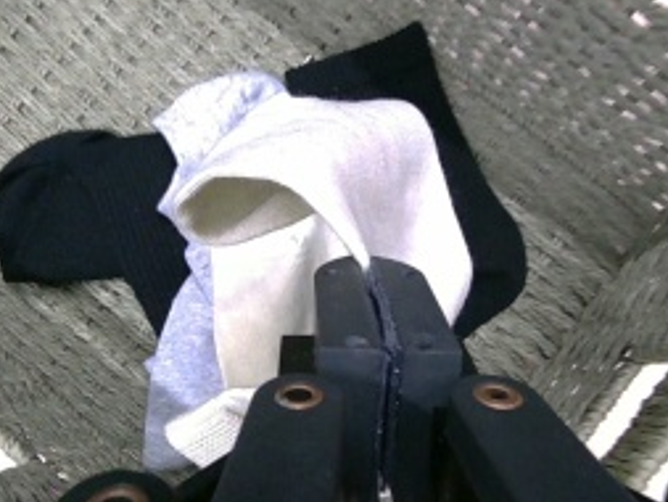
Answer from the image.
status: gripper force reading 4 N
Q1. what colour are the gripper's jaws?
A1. black

Q2. What distance separates pixel x=558, y=299 from the pale grey sock at pixel x=175, y=360?
A2. 7.2 inches

Q3. Please tell me the depth of the black sock at pixel x=85, y=223 as seen from the camera.
A3. 10.6 inches

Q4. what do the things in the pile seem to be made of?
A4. soft knitted fabric

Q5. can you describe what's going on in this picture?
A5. a gripper is reaching over a small pile of socks lying on a woven surface. there are dark socks underneath with lighter ones on top, and the jaws are right at the top of the pile.

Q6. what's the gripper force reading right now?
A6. the gripper force reading is 4 N.

Q7. Is the pale grey sock at pixel x=175, y=360 at a shallower depth than pixel x=381, y=397?
A7. No

Q8. Now find how far the black sock at pixel x=85, y=223 is from pixel x=381, y=397.
A8. 8.9 inches

